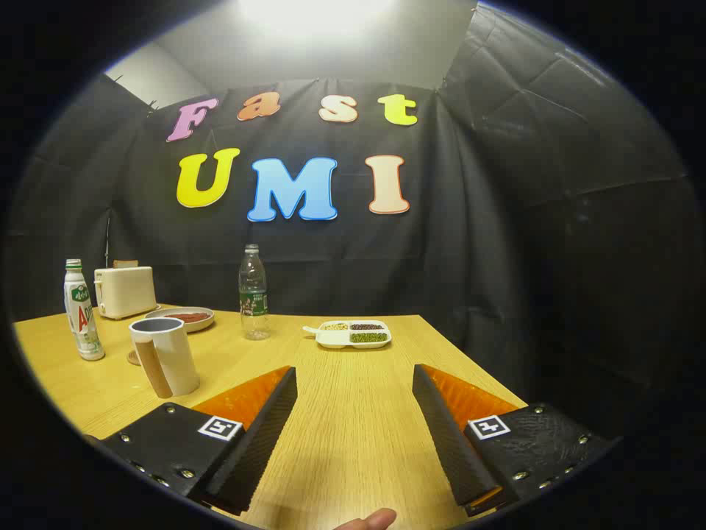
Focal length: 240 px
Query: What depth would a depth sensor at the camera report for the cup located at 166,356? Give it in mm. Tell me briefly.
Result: Approximately 197 mm.
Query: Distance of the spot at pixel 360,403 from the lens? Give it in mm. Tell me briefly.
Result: Around 233 mm.
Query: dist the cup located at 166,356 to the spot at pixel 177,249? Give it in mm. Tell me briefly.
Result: I get 832 mm.
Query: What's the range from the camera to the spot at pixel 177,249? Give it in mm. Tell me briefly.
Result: About 818 mm from the camera.
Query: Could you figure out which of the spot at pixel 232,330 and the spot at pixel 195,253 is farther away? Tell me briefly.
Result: Probably the spot at pixel 195,253.
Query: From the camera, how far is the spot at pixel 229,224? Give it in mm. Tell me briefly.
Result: Its depth is about 853 mm.
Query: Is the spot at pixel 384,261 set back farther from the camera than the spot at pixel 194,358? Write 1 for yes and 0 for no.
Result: 1
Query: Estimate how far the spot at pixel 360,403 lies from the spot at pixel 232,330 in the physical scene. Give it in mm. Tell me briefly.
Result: Approximately 404 mm.
